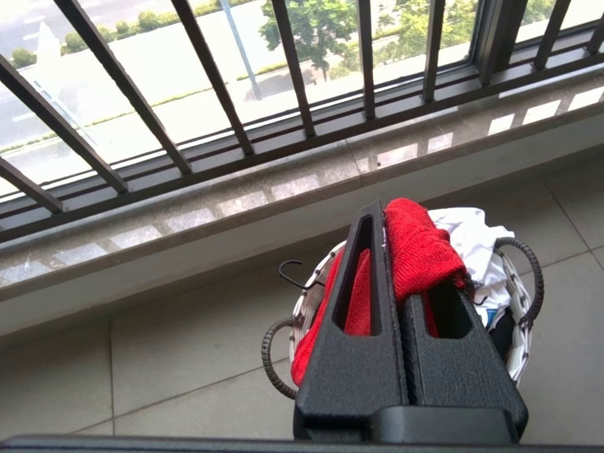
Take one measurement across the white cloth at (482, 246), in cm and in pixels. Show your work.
Physical span ≈ 16.6 cm
Opposite edges: (463, 207), (510, 303)
Span in the image = sqrt((510 - 463)^2 + (303 - 207)^2) = 107 px
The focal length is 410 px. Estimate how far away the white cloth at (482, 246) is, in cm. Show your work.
Depth = focal length * physical span / span in the image = 410 * 16.6 / 107 = 63.6 cm
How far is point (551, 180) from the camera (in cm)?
108.0
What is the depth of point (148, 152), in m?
0.788
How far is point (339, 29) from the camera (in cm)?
68.8
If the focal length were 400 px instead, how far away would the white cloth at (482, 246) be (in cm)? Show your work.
Depth = focal length * physical span / span in the image = 400 * 16.6 / 107 = 62.1 cm
